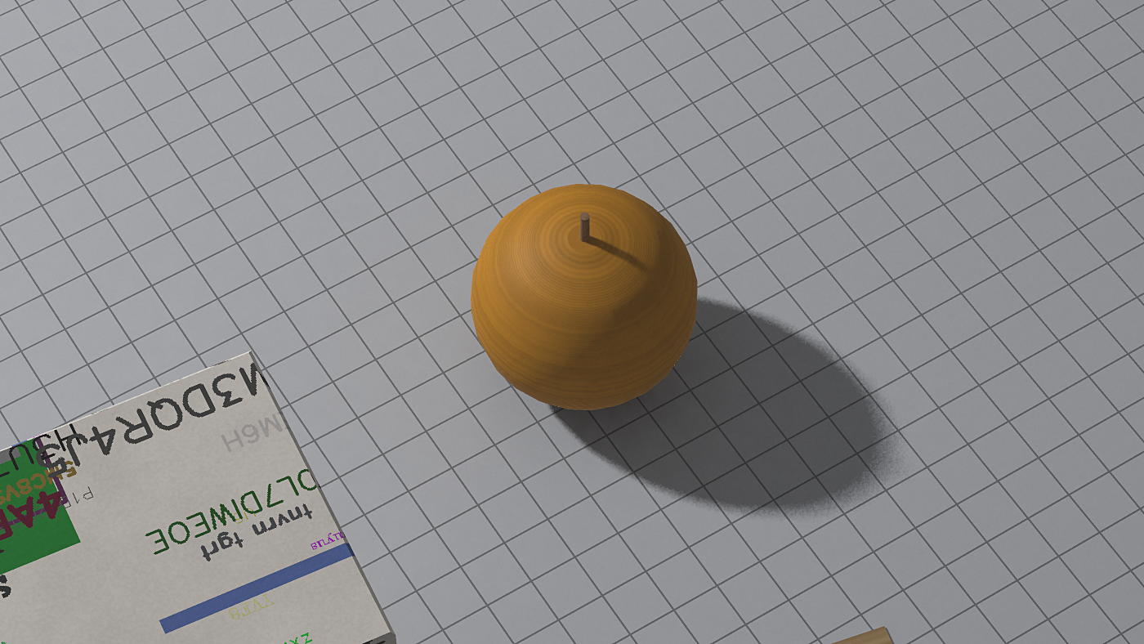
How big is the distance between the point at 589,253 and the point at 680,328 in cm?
3.4

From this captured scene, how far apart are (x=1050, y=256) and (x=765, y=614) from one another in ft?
0.470

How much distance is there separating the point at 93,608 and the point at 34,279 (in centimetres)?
27.8

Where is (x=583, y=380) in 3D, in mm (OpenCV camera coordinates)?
(3, 16, 853)

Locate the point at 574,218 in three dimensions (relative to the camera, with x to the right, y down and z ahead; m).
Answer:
(0.001, -0.028, 0.854)

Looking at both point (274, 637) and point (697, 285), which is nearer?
point (274, 637)

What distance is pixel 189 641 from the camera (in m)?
0.644

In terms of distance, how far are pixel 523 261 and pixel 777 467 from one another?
0.093 meters

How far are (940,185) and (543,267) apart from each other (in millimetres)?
143

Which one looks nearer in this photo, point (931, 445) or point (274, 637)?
point (274, 637)

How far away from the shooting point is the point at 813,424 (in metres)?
0.885

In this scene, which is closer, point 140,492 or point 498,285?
point 140,492

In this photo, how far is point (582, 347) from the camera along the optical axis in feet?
2.777

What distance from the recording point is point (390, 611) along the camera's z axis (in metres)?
0.854

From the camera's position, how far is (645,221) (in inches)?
33.81

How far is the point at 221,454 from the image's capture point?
66.8cm

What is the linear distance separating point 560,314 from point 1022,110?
179 millimetres

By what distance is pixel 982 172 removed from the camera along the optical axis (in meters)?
0.932

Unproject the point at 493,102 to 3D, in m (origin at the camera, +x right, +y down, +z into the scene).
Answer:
(-0.023, -0.065, 0.945)

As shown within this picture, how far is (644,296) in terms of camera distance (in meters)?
0.848

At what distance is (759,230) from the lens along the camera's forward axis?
3.020 feet
